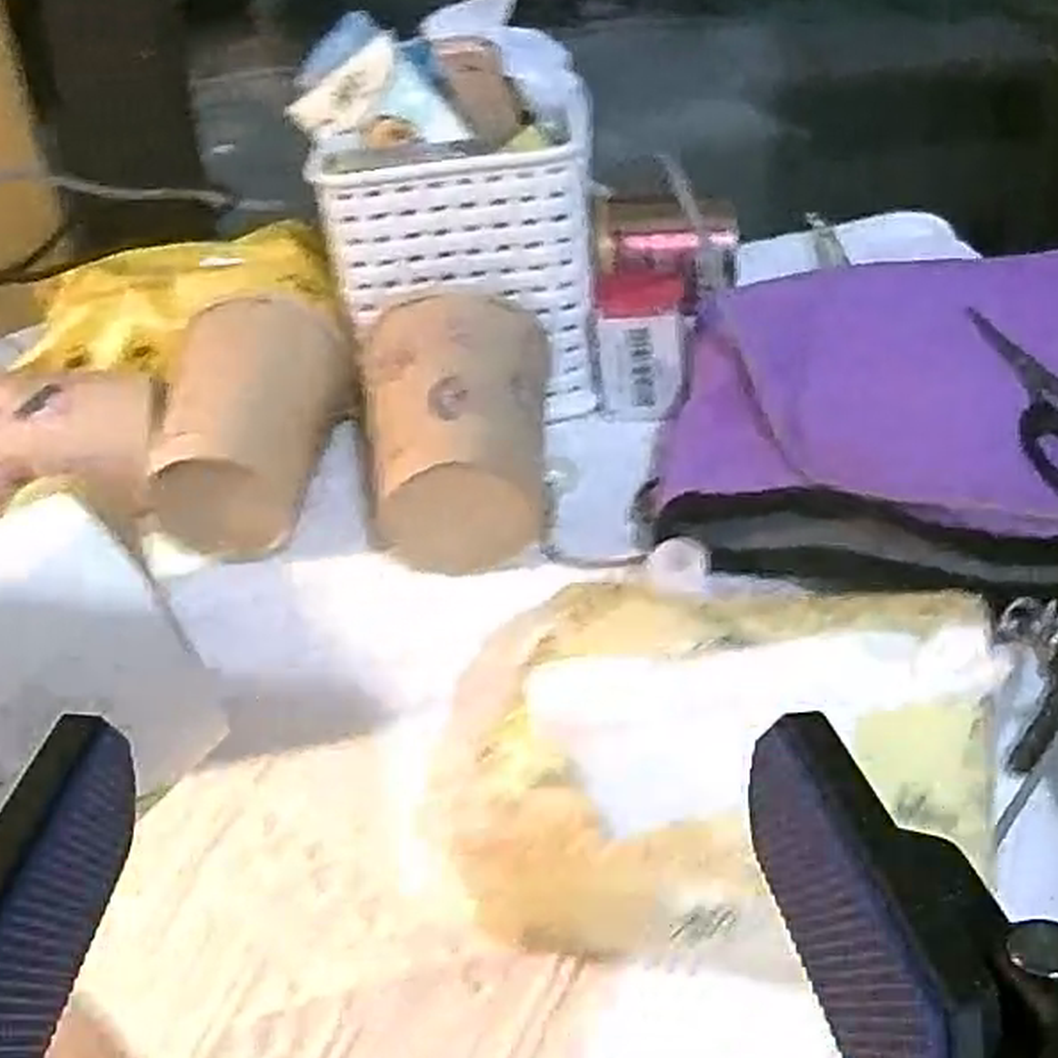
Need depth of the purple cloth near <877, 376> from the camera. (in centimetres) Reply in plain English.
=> The purple cloth near <877, 376> sits 37.4 centimetres from the camera.
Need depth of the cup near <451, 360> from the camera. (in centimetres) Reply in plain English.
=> The cup near <451, 360> sits 36.8 centimetres from the camera.
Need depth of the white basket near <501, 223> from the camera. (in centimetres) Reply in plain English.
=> The white basket near <501, 223> sits 39.3 centimetres from the camera.
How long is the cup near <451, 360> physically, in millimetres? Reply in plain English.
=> The span of the cup near <451, 360> along its longest direction is 98 millimetres.
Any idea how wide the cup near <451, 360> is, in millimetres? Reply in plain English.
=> Side to side, the width of the cup near <451, 360> is about 57 millimetres.
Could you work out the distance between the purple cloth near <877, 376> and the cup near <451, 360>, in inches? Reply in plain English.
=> From the purple cloth near <877, 376> to the cup near <451, 360> it is 6.0 inches.
